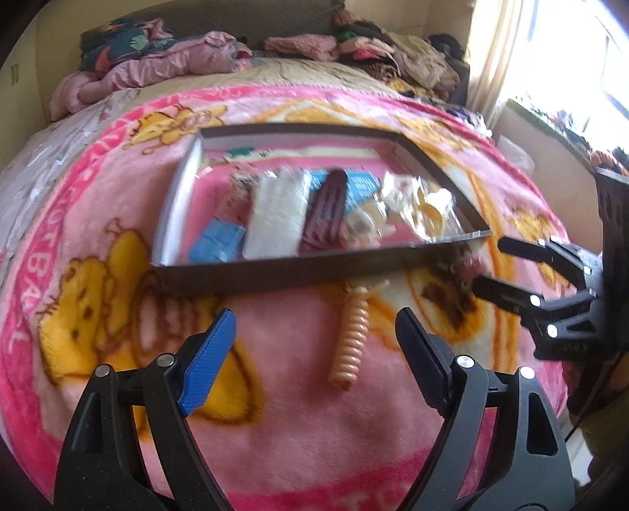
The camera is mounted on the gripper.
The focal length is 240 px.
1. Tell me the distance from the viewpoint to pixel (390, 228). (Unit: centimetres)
19.2 centimetres.
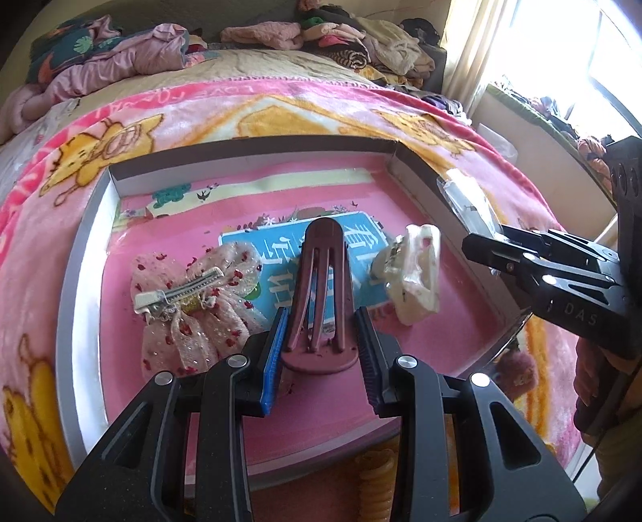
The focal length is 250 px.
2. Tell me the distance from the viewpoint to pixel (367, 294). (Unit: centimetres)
15.9 centimetres.
